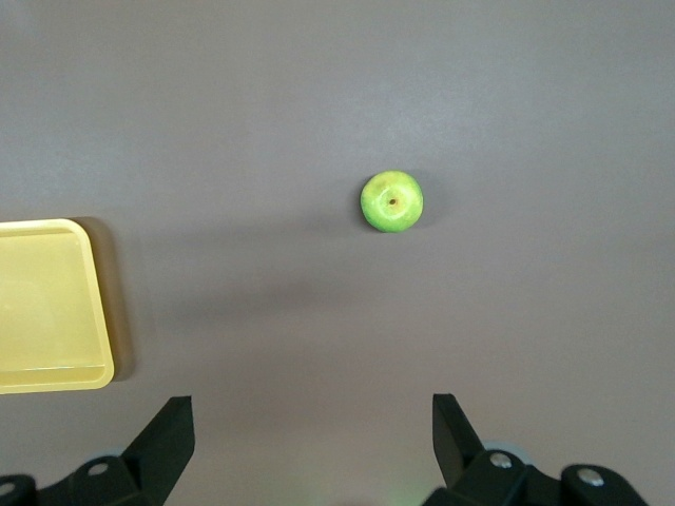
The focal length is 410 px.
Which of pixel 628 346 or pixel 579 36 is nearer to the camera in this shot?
pixel 579 36

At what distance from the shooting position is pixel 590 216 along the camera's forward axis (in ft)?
1.880

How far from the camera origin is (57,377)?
62.9 centimetres

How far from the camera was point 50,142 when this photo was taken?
57.2cm

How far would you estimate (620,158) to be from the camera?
0.555 m

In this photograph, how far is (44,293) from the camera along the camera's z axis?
24.31 inches

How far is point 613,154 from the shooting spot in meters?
0.554

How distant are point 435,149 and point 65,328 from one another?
618 millimetres

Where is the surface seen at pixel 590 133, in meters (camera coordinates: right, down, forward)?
(0.340, -0.165, 0.549)

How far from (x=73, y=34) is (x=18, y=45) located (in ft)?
0.254

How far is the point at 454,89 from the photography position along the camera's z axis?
0.543m

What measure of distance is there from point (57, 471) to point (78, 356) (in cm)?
22.4

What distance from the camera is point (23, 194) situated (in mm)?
588

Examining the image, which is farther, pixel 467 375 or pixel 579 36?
pixel 467 375

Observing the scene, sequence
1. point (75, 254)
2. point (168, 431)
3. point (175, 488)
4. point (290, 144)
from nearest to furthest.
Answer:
point (168, 431)
point (290, 144)
point (75, 254)
point (175, 488)

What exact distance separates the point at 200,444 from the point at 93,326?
0.843 ft

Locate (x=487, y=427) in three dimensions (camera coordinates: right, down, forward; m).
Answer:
(0.236, 0.277, 0.649)

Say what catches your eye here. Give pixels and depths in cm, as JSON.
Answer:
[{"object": "tray", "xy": [53, 376], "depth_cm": 63.2}, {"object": "apple", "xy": [392, 201], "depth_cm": 51.7}]
